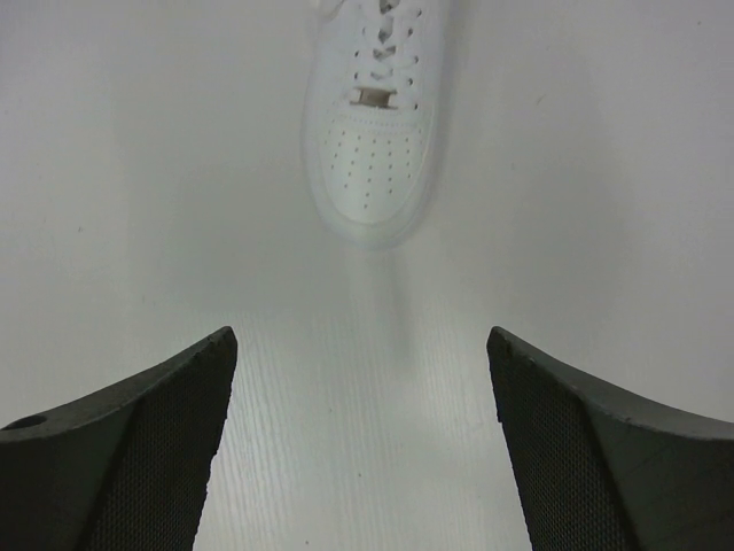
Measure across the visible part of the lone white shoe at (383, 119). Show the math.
True size ≈ 9.0 cm
Opposite edges: (304, 113), (436, 124)
Apparent size = sqrt((436 - 304)^2 + (124 - 113)^2) = 132 px
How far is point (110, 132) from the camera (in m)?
0.346
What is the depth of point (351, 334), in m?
0.328
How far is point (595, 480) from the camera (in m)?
0.079
